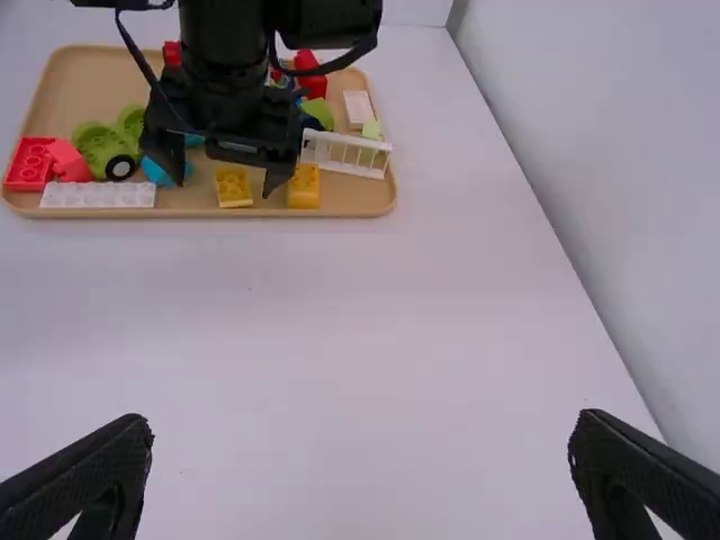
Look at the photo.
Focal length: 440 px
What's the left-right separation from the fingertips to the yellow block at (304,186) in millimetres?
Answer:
61 millimetres to the left, approximately.
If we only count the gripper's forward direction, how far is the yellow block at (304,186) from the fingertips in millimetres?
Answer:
The yellow block at (304,186): 374 millimetres.
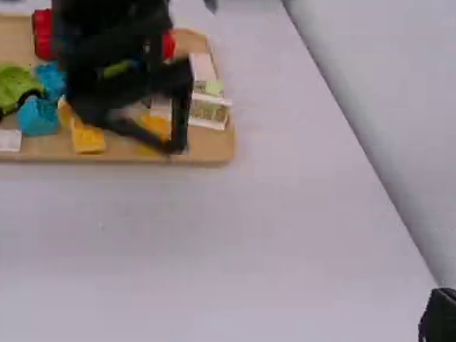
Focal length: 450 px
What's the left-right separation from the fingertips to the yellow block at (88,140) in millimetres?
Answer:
132 millimetres to the left, approximately.
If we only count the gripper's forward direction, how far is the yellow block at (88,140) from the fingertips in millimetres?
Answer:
The yellow block at (88,140): 378 millimetres.
